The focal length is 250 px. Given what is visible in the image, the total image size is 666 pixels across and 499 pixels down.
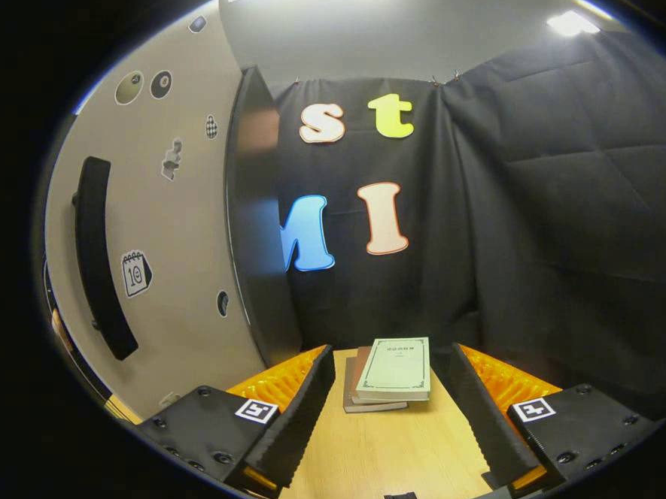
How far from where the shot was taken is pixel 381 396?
0.417 metres

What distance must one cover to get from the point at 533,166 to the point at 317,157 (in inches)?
28.29

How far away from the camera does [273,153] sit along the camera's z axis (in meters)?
0.598

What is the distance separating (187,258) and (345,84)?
101.1 cm

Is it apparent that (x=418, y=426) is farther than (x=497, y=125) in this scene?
No

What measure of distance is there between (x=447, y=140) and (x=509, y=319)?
77.1 cm

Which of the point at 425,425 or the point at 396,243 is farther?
the point at 396,243

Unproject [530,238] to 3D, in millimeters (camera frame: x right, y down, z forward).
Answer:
(555, -37, 509)

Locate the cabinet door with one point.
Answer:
(164, 273)

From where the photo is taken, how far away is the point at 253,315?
388 millimetres

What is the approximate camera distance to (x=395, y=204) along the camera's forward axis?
80.7 centimetres

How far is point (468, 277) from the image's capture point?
70.7 cm

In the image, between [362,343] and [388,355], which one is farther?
[362,343]

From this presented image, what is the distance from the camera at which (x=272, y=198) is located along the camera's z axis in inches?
23.51

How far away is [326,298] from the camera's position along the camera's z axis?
2.723ft

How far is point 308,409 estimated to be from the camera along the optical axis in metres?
0.091

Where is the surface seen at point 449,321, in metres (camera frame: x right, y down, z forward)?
(0.419, 0.309, 0.773)

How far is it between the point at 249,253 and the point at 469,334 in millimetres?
791
